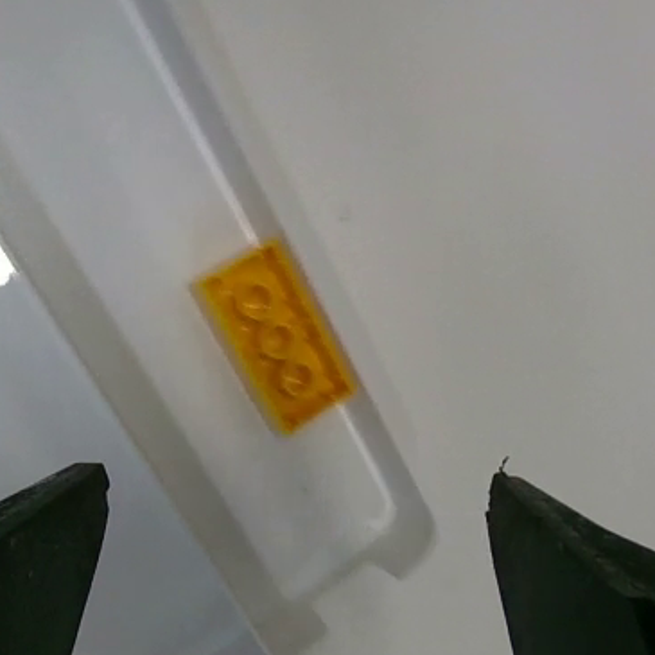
Prompt: With the gripper camera view in mind, would the yellow-orange brick at pixel x=275, y=336 be wider than 10 mm? Return a boolean.
Response: True

Prompt: Answer up or down. In the frame, which way is the tray at pixel x=331, y=499 from the yellow-orange brick at pixel x=275, y=336?
Response: down

